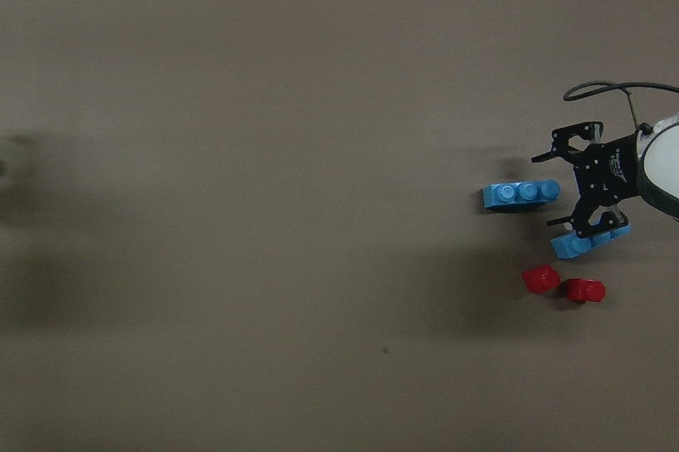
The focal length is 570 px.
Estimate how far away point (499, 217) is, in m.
0.852
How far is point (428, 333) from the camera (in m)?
0.841
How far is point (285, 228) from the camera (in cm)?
85.5
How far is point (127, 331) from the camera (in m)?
0.838
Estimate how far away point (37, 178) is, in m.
0.854
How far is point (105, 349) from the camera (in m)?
0.839
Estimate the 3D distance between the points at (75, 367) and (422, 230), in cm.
55.1
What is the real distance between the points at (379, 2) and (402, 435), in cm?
65.4
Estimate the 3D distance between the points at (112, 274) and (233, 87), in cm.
33.9
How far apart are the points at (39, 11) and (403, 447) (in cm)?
85.8
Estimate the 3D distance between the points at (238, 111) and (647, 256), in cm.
65.2
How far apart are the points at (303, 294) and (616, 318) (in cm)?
46.4
